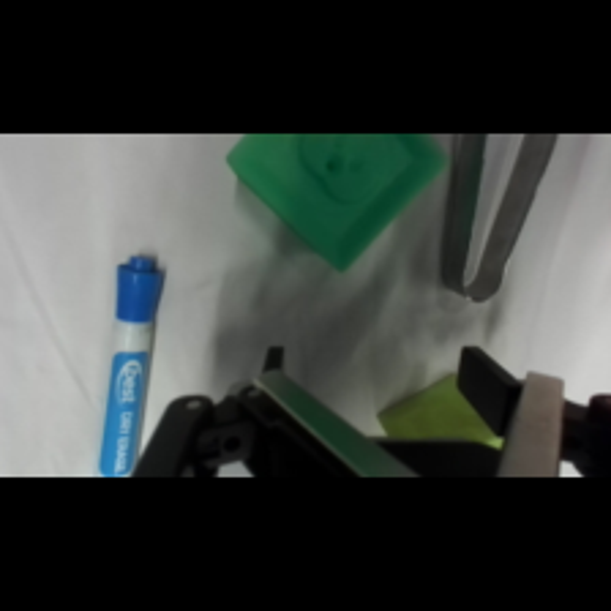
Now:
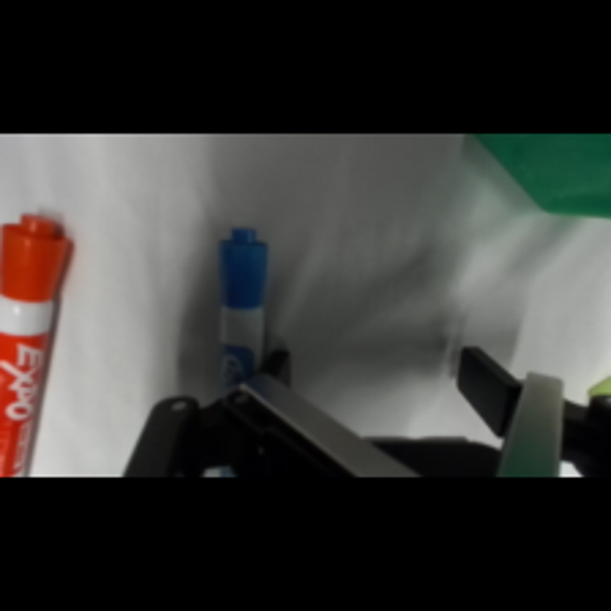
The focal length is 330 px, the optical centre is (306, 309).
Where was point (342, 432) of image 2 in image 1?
on the gripper
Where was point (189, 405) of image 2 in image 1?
on the gripper
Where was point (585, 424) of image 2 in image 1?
on the gripper
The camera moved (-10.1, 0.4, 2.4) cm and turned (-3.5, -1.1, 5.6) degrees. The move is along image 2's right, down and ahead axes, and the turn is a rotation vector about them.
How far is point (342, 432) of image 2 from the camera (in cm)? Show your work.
Same point in image 1: it moves with the camera, so can't triangulate
Depth by eye ~ 8.3 cm
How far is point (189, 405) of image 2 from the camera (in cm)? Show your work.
Same point in image 1: it moves with the camera, so can't triangulate
Depth by eye ~ 9.8 cm
